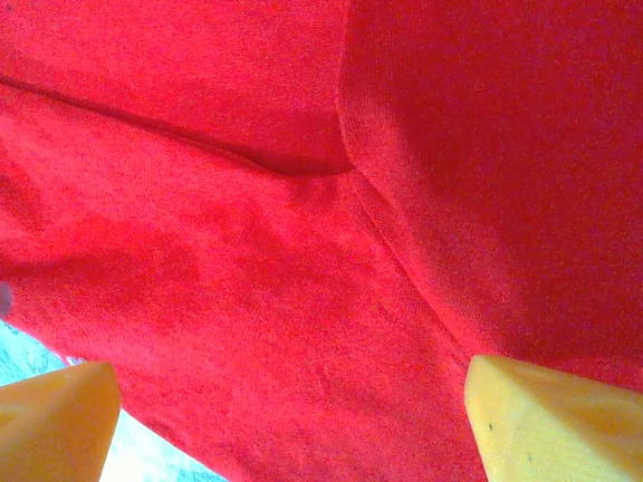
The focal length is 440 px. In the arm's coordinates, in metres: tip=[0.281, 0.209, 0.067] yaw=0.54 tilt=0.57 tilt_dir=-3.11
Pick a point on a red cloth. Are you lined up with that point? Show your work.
Red cloth: at (281, 181)
Spot straight below the gripper: (368, 303)
Gap right in the picture ≈ -0.030 m
Gap up in the picture ≈ 0.036 m
Picture right, in the arm's axes = (cos(yaw), sin(yaw)) = (cos(0.54), sin(0.54)) = (0.858, 0.514)
Picture up, in the arm's axes = (-sin(yaw), cos(yaw)) = (-0.514, 0.858)
Move = gap right × picture right + gap up × picture up = -0.030 × (0.858, 0.514) + 0.036 × (-0.514, 0.858) = (-0.044, 0.015) m
Target = tip + move = (0.281, 0.209) + (-0.044, 0.015) = (0.237, 0.224) m
Distance to move = √((-0.044)² + 0.015²) = 0.046 m
Lined up (within 0.02 m)? 0.046 ≥ 0.02, so no
